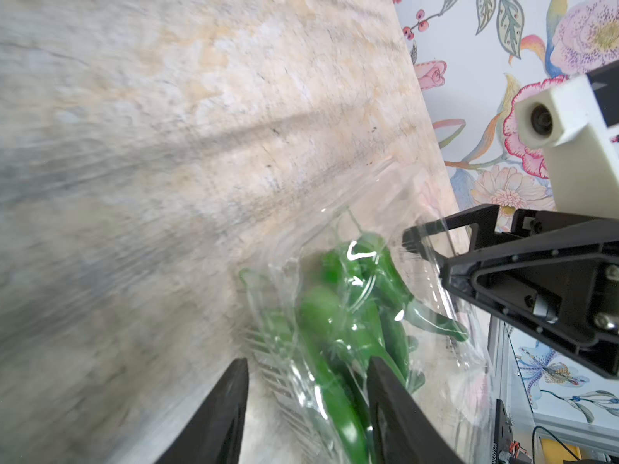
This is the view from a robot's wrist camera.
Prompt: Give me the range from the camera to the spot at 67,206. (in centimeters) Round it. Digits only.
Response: 9

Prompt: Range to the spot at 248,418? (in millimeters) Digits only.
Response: 128

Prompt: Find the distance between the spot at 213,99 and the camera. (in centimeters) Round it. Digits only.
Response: 14

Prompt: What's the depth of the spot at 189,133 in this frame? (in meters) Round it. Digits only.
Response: 0.13

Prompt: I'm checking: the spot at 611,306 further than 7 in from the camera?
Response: no

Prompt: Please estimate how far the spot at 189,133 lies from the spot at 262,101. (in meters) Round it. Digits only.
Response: 0.06

